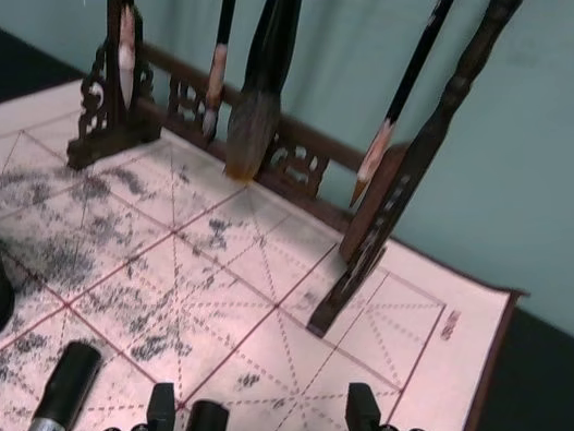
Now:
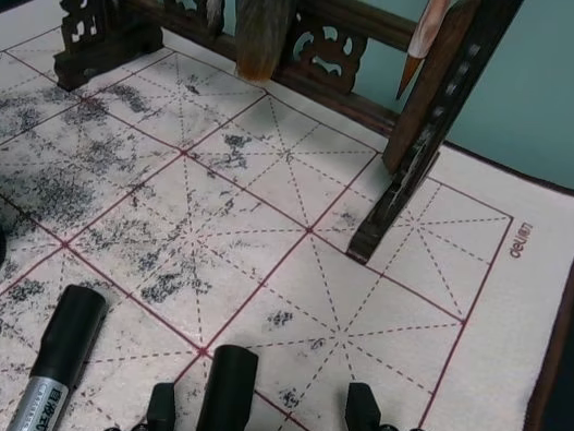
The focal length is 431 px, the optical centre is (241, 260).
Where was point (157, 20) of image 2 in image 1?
[160, 122]
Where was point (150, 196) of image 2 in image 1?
[143, 268]
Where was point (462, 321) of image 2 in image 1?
[400, 390]
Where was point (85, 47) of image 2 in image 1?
[95, 136]
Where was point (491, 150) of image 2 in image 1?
[430, 247]
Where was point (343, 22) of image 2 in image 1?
[311, 146]
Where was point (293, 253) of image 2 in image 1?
[262, 325]
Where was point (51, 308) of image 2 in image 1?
[52, 360]
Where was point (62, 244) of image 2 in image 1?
[64, 305]
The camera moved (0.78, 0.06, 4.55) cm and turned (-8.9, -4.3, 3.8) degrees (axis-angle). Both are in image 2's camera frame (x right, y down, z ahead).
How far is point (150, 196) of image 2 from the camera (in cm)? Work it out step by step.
In image 1: (143, 268)
Lens distortion: small
With the camera's turn undone = (143, 268) rotated by (8.9, 4.3, -3.8) degrees = (174, 206)
Disparity in x = 174 − 150 = 24 px
Pixels from centre = 174 − 241 = -67 px
Depth = (focal length × move right − pixels from centre × move ahead) ÷ disparity = (431 × 0.78 − (-67) × 4.55) ÷ 24 = (336.18 − (-304.85)) ÷ 24 = 641.03 ÷ 24 = 26.7 cm
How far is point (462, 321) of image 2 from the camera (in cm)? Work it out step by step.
In image 1: (400, 390)
Lens distortion: small
With the camera's turn undone = (400, 390) rotated by (8.9, 4.3, -3.8) degrees = (438, 311)
Disparity in x = 438 − 462 = -24 px
Pixels from centre = 438 − 241 = 197 px
Depth = (focal length × move right − pixels from centre × move ahead) ÷ disparity = (431 × 0.78 − 197 × 4.55) ÷ (-24) = (336.18 − 896.35) ÷ (-24) = -560.17 ÷ (-24) = 23.3 cm
